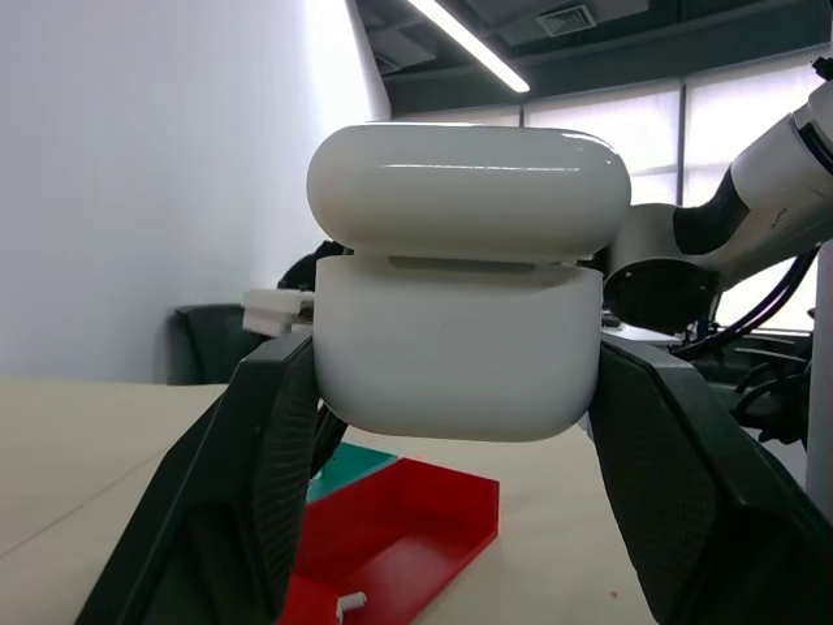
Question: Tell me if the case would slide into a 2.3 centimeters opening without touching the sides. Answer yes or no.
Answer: no

